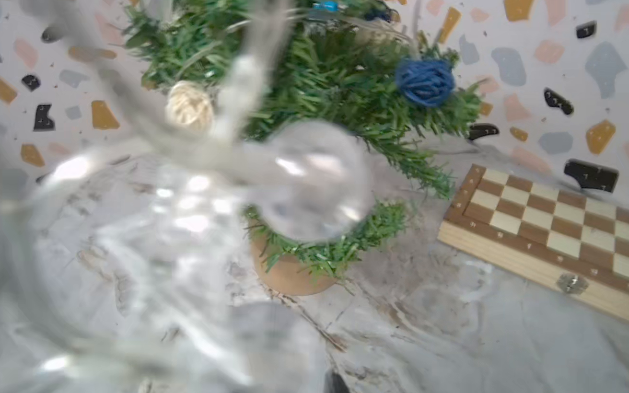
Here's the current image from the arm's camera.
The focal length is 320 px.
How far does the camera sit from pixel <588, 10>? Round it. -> Approximately 41 cm.
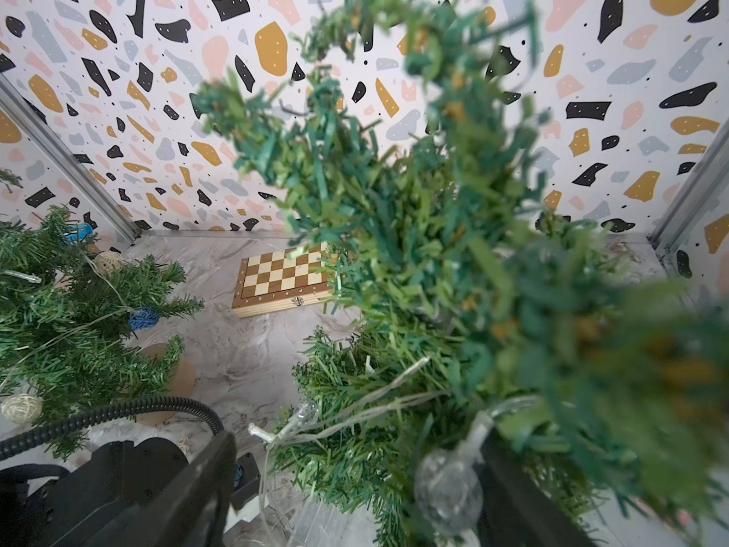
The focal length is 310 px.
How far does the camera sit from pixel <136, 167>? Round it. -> Approximately 67 cm.
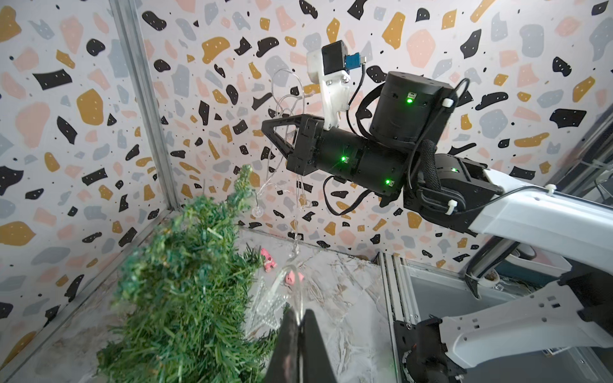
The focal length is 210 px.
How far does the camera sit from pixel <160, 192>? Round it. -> Approximately 69 cm.
